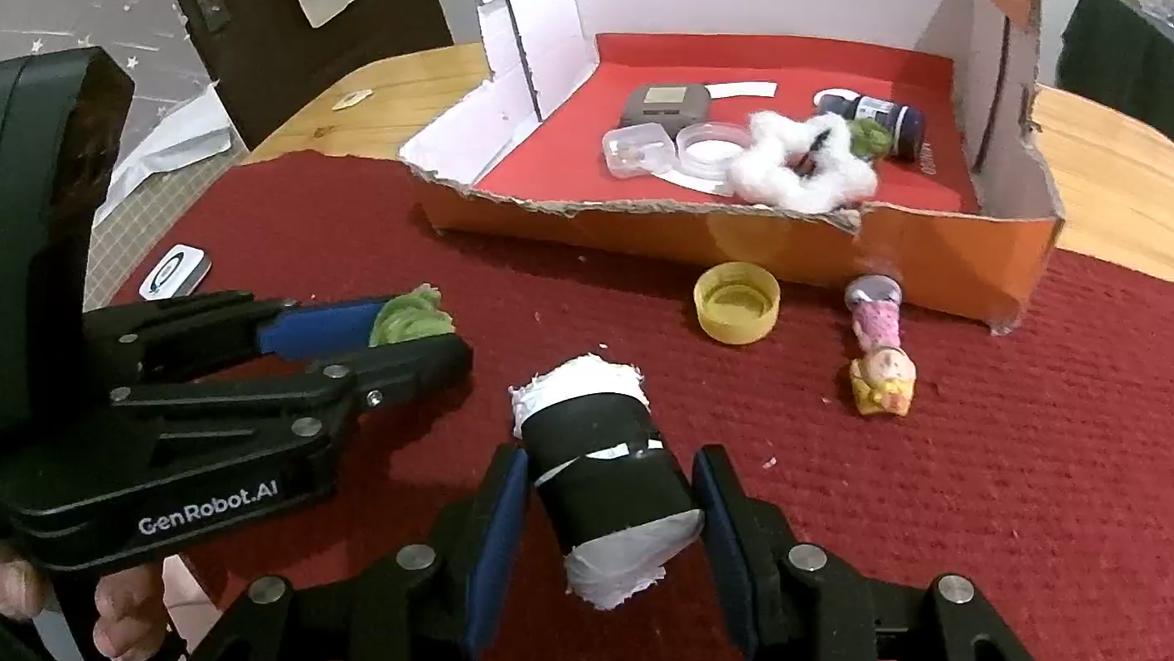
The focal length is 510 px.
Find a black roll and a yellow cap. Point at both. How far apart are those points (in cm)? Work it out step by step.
Black roll: pixel (607, 480), depth ≈ 10.8 cm
Yellow cap: pixel (738, 302), depth ≈ 18.4 cm
Offset in the image plane ≈ 6.4 cm
Depth offset = 18.4 - 10.8 = 7.6 cm
Total distance = √(offset in the image plane² + depth offset²) = √(6.4² + 7.6²) = 9.9 cm
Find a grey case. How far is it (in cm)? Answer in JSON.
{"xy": [665, 107], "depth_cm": 25.9}
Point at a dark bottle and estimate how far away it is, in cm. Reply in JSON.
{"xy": [880, 112], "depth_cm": 21.5}
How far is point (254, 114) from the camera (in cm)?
93.5
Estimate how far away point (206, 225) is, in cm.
36.7
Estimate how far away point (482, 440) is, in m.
0.170
